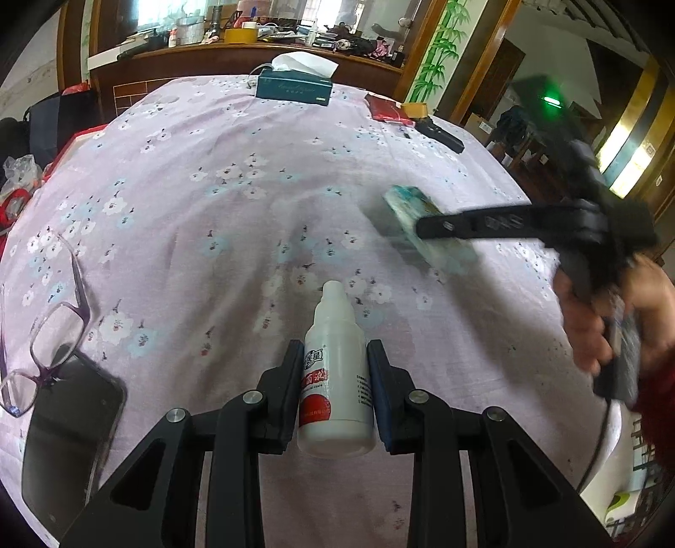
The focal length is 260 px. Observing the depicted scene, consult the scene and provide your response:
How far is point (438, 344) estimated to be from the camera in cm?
19.4

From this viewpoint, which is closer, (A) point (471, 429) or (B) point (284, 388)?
(A) point (471, 429)

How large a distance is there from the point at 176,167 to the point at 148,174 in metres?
0.035

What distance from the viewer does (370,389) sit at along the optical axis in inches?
3.76

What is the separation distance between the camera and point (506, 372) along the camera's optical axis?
0.192 meters

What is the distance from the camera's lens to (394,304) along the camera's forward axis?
0.205m

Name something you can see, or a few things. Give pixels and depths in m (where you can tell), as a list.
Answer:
- green tissue box (293, 86): 0.386 m
- small white bottle (335, 379): 0.092 m
- red pouch (386, 108): 0.467 m
- flowered lilac tablecloth (236, 210): 0.219 m
- dark phone (67, 439)

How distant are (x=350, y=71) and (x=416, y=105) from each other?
334 millimetres

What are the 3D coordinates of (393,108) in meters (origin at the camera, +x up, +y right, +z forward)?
(0.388, 0.130, 0.481)

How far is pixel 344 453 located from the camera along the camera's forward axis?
81 mm

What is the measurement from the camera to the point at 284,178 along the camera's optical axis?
0.262m

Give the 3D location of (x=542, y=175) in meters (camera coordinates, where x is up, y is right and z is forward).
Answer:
(1.231, 2.427, 2.135)

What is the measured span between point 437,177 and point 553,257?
0.264 m

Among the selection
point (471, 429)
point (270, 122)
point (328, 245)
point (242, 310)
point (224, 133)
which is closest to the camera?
point (471, 429)

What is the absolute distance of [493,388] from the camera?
18.0cm

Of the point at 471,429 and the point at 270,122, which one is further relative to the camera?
the point at 270,122

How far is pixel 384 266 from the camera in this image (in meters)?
0.226

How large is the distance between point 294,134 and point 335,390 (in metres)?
0.353
